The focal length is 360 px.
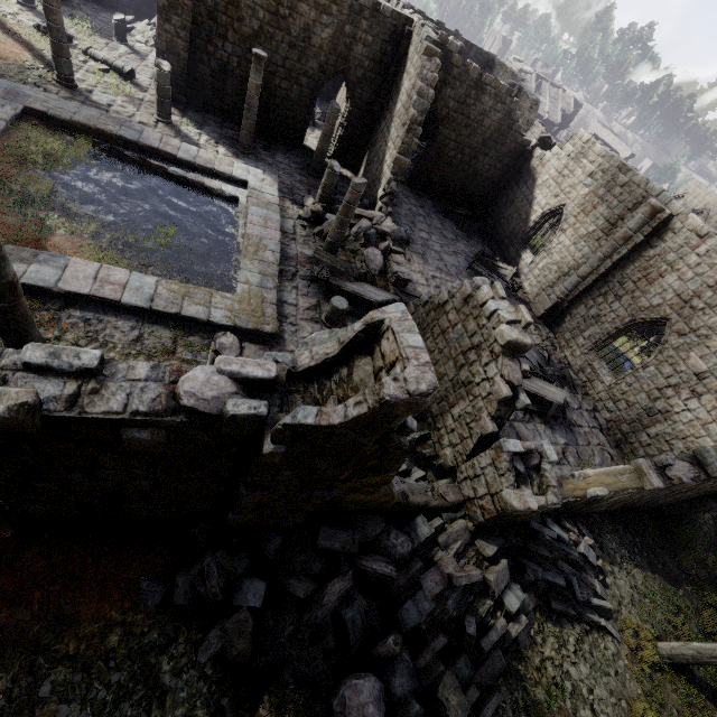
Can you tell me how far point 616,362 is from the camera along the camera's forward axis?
22.0m

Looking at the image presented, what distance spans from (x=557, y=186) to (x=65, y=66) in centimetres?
2291

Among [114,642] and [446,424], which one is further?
[446,424]

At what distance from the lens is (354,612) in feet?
20.9

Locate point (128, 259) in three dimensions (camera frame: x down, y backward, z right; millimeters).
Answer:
(-2921, -10562, -6783)

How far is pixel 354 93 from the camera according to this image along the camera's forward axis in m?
18.3

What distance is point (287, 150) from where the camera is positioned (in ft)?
62.7

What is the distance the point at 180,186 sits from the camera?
13.9 meters

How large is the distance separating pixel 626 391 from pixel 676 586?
6.93m

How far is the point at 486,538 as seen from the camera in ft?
28.0

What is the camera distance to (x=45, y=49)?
1517 cm

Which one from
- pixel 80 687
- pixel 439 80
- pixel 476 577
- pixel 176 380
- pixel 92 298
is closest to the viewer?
pixel 176 380

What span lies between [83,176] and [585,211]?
70.0 feet

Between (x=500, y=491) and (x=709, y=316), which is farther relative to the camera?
(x=709, y=316)

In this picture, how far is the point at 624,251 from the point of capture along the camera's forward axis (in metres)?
15.5

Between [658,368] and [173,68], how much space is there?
80.1ft

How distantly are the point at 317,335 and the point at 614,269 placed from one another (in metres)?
16.9

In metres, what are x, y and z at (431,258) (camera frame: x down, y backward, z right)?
(-5.07, -18.14, 3.71)

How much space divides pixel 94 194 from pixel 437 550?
14.7 meters

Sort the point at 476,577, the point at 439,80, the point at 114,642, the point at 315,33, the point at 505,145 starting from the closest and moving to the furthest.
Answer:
the point at 114,642, the point at 476,577, the point at 315,33, the point at 439,80, the point at 505,145

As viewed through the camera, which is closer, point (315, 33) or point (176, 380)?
point (176, 380)

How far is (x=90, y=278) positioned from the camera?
9062 mm

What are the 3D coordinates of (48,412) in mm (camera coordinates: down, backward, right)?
(495, -3266, -2822)
